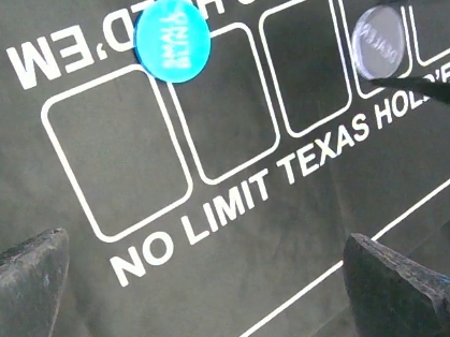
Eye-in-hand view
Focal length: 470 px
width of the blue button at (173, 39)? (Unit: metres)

roughly 0.050 metres

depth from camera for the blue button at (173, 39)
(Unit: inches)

The blue button at (173, 39) sits about 11.0 inches away.

